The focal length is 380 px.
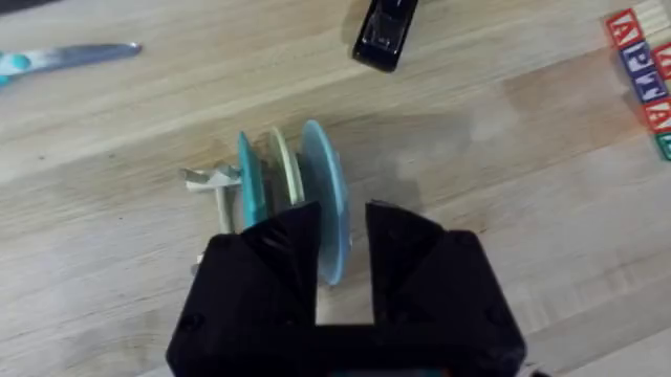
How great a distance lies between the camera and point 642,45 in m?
0.356

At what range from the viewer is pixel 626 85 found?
14.89 inches

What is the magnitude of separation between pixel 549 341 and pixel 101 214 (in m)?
0.407

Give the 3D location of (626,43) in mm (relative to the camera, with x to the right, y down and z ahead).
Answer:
(275, -135, 368)

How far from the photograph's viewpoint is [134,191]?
319 millimetres

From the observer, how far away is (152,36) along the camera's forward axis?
32.8cm

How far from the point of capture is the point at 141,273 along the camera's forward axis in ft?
1.034

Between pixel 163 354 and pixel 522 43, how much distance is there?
425mm

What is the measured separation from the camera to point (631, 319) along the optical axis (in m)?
0.360

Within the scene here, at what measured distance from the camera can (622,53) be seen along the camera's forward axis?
0.375m

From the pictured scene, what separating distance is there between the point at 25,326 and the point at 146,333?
92 millimetres

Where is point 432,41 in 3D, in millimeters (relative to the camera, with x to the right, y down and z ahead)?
(86, -133, 358)

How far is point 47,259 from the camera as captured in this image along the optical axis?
0.308m

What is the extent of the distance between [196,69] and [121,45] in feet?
0.204

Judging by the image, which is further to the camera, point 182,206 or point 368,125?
point 368,125

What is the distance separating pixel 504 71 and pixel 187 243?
32.7 cm

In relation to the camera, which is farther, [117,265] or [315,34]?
[315,34]

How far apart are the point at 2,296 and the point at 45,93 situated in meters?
0.166

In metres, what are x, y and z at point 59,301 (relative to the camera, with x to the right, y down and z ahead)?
(-0.225, 0.095, 0.307)

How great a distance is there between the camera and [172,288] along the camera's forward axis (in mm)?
317

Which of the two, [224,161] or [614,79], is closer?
[224,161]
